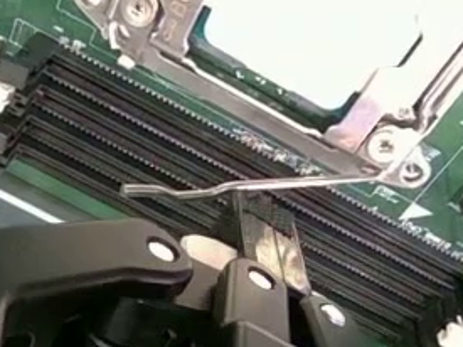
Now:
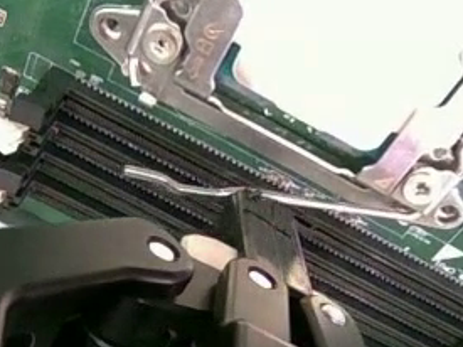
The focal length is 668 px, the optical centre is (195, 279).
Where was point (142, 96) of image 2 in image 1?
[121, 60]
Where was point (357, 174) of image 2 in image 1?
[324, 133]
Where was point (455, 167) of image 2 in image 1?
[417, 126]
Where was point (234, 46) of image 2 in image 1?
[205, 8]
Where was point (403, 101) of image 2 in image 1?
[364, 61]
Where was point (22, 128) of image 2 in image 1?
[8, 89]
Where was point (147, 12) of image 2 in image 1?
out of view
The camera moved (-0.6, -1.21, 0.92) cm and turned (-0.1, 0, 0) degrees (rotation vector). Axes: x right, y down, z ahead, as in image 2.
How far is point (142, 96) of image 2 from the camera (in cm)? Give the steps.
In image 1: (121, 60)
Lens distortion: small
With the camera's turn undone = (121, 60) rotated by (0.1, 0, 0) degrees = (121, 59)
Shift in y = 59 - 96 = -37 px
Pixels from centre = 59 - 279 = -220 px
Depth = (focal length * move down - pixels from centre * move ahead) / shift = (668 * (-1.21) - (-220) * 0.92) / (-37) = (-808.28 - (-202.4)) / (-37) = -605.88 / (-37) = 16.4 cm
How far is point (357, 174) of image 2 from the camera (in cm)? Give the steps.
In image 1: (324, 133)
Lens distortion: small
With the camera's turn undone = (324, 133) rotated by (0.1, 0, 0) degrees = (324, 132)
Shift in y = 132 - 174 = -42 px
Pixels from centre = 132 - 279 = -147 px
Depth = (focal length * move down - pixels from centre * move ahead) / shift = (668 * (-1.21) - (-147) * 0.92) / (-42) = (-808.28 - (-135.24)) / (-42) = -673.04 / (-42) = 16.0 cm
